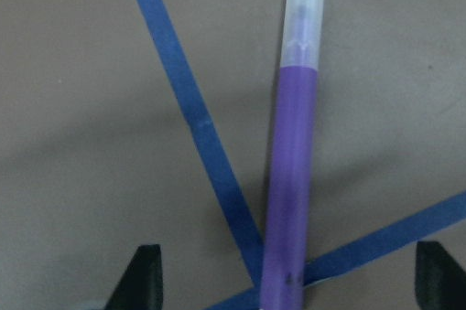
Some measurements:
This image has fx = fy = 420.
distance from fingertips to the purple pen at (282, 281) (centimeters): 1
